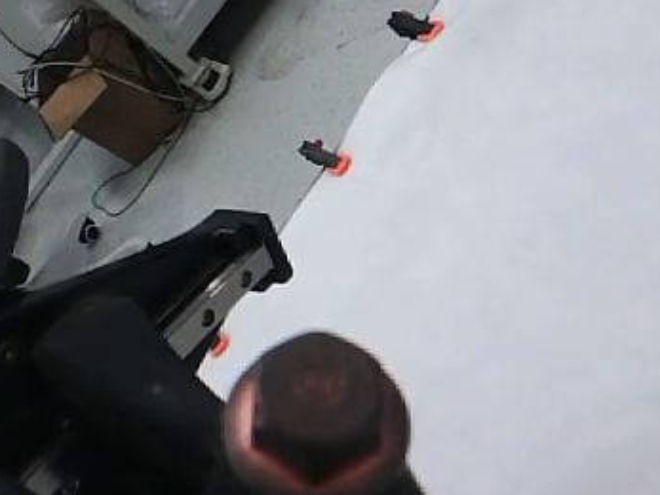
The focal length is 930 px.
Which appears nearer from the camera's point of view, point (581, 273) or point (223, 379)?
point (581, 273)

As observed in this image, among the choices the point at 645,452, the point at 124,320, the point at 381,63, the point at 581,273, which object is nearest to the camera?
the point at 124,320

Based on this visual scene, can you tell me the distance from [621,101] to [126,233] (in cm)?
214.4

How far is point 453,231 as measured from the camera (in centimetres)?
62.1

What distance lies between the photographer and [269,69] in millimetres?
2526

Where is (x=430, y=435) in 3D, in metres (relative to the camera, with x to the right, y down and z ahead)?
(0.059, 0.110, 0.552)

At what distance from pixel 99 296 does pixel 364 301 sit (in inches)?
17.93

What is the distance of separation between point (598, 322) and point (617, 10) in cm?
22.7

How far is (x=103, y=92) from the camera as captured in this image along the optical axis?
251.7cm

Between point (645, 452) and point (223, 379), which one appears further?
point (223, 379)

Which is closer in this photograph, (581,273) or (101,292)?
(101,292)

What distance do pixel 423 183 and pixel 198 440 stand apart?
51.8 cm

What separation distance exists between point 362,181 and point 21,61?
2.59 metres

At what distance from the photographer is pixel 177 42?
8.765 feet

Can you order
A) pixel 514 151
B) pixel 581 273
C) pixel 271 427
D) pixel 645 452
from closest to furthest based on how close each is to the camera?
1. pixel 271 427
2. pixel 645 452
3. pixel 581 273
4. pixel 514 151

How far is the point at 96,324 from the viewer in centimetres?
18.5

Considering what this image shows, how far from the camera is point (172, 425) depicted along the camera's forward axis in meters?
0.16

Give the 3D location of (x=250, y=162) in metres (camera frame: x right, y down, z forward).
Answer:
(-0.203, -0.215, 2.354)

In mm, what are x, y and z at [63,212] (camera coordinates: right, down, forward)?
(-840, -111, 2918)

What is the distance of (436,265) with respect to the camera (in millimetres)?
615

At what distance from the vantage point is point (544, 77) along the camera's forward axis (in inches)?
25.01

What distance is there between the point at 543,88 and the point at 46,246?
2.47m

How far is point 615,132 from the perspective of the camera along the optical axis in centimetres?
57.3
